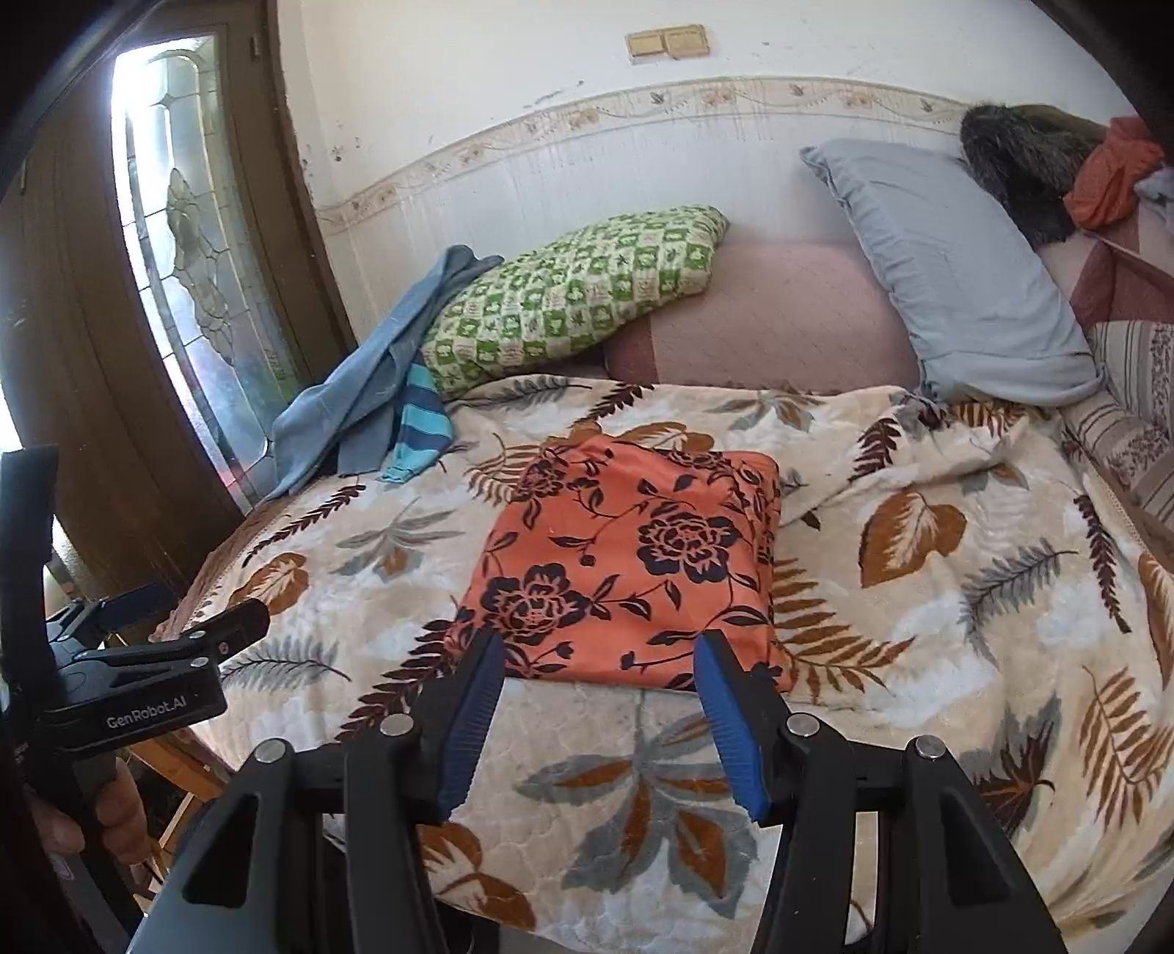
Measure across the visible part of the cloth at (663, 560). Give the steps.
Actual size ~ 23.1 cm
Edges: (486, 545), (771, 570)
Apparent size = sqrt((771 - 486)**2 + (570 - 545)**2) = 286 px
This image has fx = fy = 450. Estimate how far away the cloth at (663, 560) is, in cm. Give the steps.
Distance = focal length * actual size / apparent size = 450 * 23.1 / 286 = 36.3 cm
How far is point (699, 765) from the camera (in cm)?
24.3
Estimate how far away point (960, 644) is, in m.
0.226
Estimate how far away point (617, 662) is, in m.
0.275
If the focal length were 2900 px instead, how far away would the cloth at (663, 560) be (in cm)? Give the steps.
Distance = focal length * actual size / apparent size = 2900 * 23.1 / 286 = 234.2 cm
